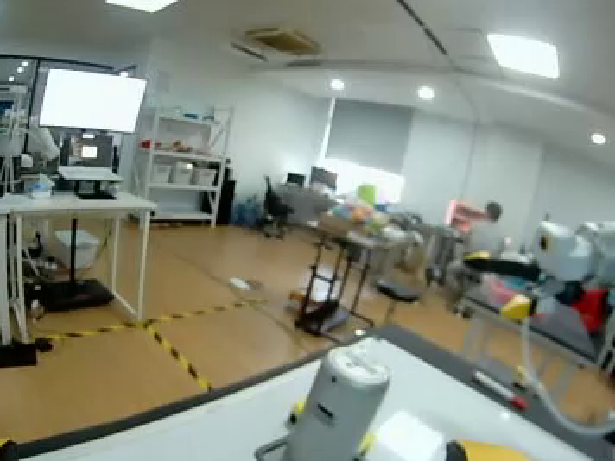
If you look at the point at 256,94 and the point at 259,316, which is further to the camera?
the point at 256,94

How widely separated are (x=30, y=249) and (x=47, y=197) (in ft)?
3.430

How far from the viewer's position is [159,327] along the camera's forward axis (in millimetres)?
2032

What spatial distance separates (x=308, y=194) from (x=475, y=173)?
260.5 cm

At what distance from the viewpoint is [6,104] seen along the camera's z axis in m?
3.883

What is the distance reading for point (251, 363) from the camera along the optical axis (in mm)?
1935

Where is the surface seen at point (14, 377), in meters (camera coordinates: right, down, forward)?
(-1.314, 0.633, 1.165)

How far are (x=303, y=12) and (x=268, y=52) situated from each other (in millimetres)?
1584

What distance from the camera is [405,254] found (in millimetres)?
3717

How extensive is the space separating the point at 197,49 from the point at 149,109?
1162mm

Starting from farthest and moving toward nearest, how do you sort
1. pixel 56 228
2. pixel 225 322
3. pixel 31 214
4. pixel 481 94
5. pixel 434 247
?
pixel 434 247, pixel 481 94, pixel 56 228, pixel 225 322, pixel 31 214

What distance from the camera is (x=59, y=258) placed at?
242.6cm

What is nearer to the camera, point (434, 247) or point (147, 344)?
point (147, 344)

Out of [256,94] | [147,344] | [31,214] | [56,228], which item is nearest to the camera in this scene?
[31,214]

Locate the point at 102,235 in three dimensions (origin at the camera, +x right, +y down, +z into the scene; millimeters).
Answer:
(-2241, 1, 3604)

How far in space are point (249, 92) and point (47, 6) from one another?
3.255 m

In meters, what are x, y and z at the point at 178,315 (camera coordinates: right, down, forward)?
(-0.850, 0.557, 2.275)

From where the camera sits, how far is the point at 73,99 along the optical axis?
170.4 centimetres

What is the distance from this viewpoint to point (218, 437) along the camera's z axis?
0.363 metres

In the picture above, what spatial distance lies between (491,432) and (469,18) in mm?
2981

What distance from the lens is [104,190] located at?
1.896m

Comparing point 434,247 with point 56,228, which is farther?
point 434,247

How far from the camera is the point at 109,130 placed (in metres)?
1.932
